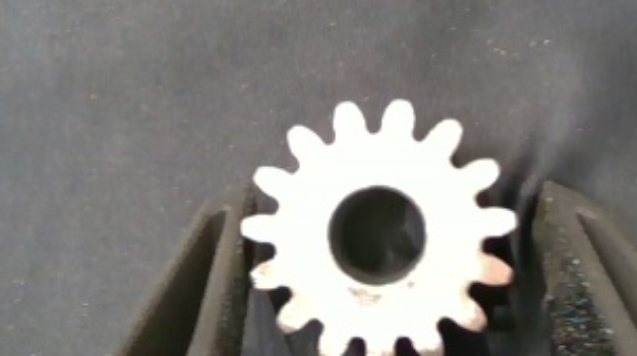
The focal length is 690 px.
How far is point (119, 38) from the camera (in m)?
0.130
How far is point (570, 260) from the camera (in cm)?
10.1
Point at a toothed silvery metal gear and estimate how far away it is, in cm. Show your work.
Position in the image: (376, 230)
Opposite edges: (350, 104), (404, 336)
Apparent span = √((404 − 350)² + (336 − 104)²) = 238 px
Physical span ≈ 3.8 cm
Distance from the camera = focal length × physical span ÷ apparent span = 690 × 3.8 ÷ 238 = 11.0 cm
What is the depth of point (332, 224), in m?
0.111
